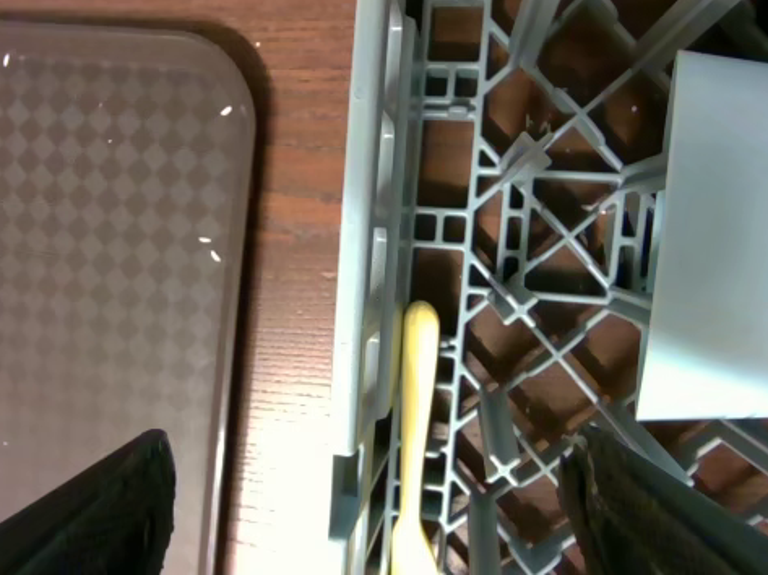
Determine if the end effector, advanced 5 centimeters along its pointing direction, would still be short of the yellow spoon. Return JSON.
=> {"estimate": true}
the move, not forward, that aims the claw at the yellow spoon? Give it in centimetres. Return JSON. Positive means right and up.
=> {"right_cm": 2.4, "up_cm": -15.9}
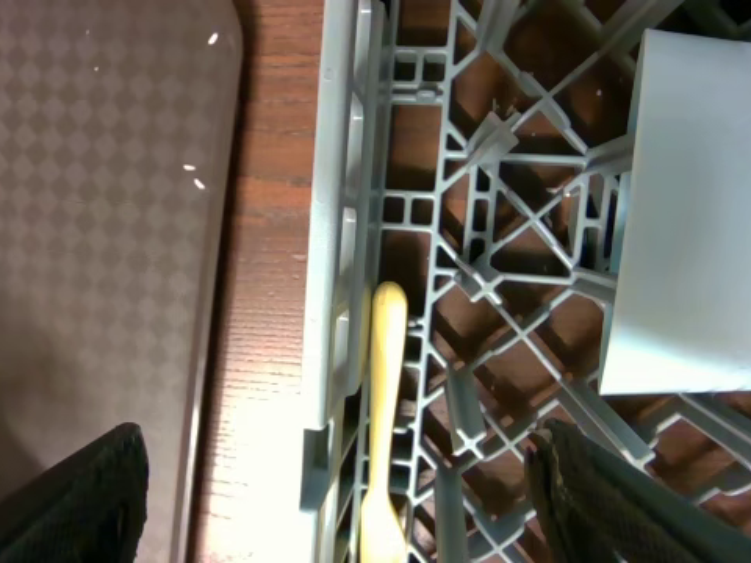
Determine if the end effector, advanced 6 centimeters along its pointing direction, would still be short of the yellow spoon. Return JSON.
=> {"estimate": true}
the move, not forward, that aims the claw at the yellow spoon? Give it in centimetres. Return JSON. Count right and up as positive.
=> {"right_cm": 2.2, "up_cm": -15.2}
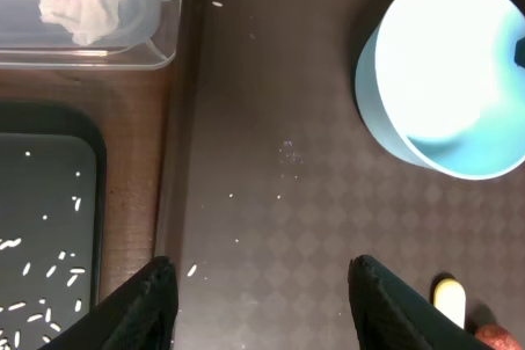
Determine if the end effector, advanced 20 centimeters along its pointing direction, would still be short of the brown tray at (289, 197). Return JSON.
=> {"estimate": false}
